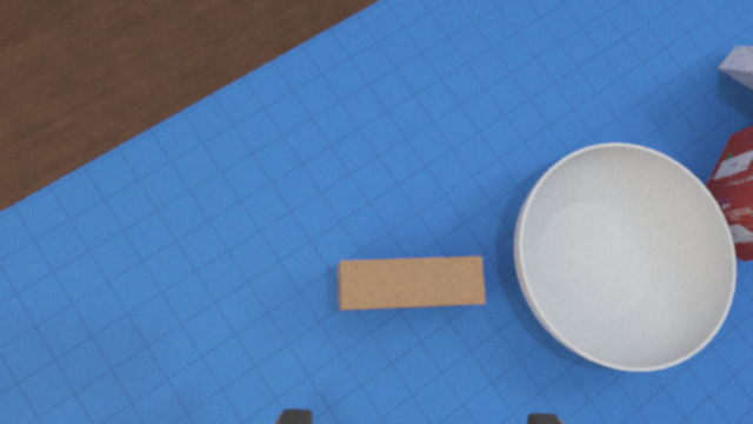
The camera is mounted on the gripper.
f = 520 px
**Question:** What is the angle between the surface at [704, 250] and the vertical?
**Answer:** around 27°

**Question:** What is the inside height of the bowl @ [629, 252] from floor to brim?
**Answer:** around 5.2 cm

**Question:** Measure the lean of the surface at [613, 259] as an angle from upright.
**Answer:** around 90°

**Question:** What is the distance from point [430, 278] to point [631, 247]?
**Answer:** around 20.3 cm

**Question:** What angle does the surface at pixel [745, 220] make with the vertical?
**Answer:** around 0°

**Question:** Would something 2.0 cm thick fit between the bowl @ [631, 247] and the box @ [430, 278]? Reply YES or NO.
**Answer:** YES

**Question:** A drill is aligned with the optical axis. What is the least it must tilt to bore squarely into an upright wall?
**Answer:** around 77°

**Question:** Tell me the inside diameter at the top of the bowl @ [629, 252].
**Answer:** around 17.4 cm

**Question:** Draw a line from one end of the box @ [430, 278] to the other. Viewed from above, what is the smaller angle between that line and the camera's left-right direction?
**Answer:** around 2°

